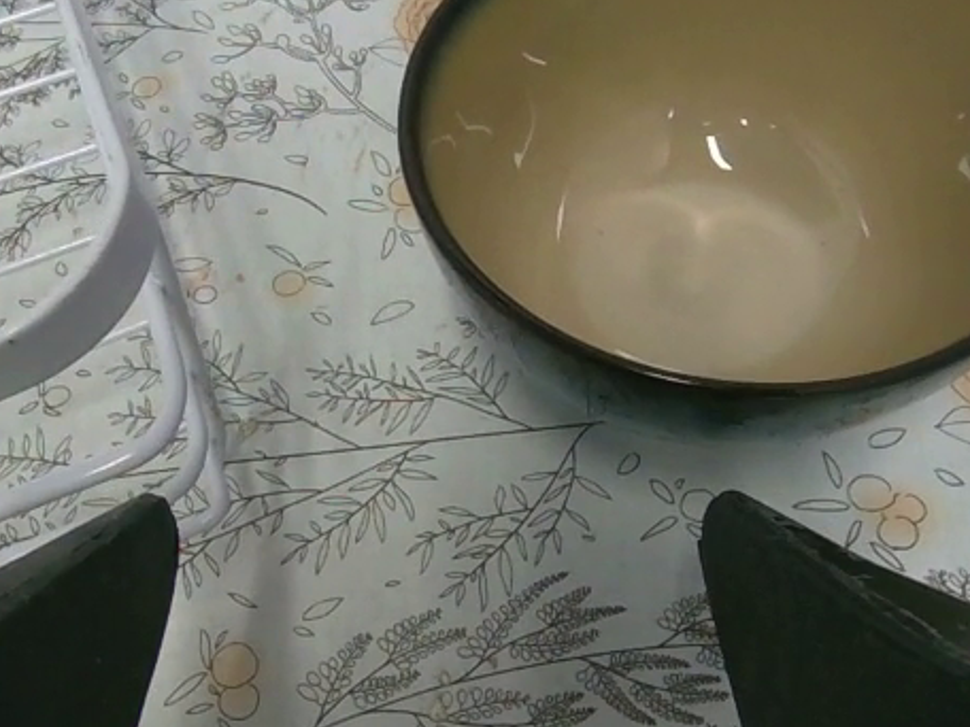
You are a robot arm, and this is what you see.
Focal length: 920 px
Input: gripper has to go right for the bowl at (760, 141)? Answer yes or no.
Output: Yes.
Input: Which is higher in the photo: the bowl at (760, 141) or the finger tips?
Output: The bowl at (760, 141).
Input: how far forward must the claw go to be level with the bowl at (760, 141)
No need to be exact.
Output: 10 centimeters.
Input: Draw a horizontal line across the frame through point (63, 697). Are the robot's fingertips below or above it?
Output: Above.
